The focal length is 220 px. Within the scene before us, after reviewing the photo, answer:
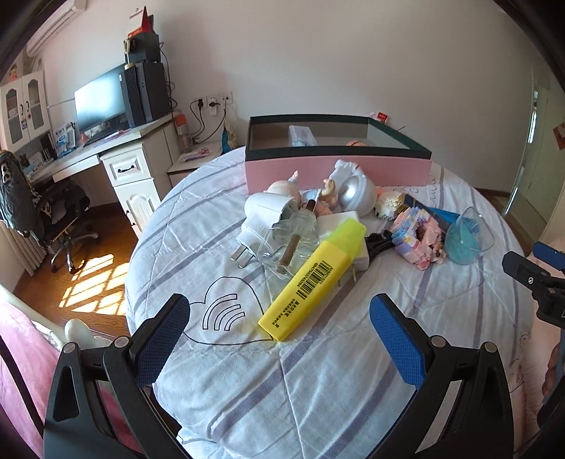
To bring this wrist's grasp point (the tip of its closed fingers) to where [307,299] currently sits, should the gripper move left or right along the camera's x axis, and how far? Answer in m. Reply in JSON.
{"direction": "right", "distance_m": 0.019}

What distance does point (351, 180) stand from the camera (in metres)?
0.219

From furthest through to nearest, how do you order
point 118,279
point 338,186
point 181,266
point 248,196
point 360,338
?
point 118,279 > point 248,196 > point 338,186 > point 181,266 > point 360,338

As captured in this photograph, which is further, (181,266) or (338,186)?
(338,186)

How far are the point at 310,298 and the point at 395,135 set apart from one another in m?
0.372

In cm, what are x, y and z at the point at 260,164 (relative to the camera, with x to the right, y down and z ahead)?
(-2.1, -8.3, 25.5)

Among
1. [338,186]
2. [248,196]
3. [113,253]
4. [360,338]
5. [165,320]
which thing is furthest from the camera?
[113,253]

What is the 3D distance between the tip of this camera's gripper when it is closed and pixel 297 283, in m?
0.017

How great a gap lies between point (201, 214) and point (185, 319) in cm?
16.4

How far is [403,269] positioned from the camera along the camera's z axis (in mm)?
171

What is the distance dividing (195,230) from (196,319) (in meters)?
0.107

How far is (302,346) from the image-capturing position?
0.126 meters

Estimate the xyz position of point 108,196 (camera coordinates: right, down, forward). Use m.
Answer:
(-1.600, -0.339, 1.575)

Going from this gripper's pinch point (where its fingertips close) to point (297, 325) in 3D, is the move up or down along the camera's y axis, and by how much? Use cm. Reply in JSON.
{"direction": "down", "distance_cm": 2.6}

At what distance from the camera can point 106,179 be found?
1.460 meters

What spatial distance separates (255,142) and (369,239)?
1.096ft

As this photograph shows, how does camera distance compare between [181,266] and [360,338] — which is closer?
[360,338]

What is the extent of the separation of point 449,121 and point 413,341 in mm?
2077

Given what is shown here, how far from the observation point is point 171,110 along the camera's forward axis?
1.127m

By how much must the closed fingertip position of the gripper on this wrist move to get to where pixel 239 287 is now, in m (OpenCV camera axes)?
(-0.030, 0.008, 0.034)

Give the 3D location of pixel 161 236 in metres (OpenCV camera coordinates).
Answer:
(-0.129, 0.004, 0.217)

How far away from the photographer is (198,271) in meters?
0.179

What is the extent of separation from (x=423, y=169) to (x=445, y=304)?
225 mm

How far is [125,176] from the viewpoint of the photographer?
0.913 metres

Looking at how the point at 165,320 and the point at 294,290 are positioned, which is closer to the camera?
the point at 165,320

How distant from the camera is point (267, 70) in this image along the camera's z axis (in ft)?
3.539

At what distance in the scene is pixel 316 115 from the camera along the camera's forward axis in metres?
0.427
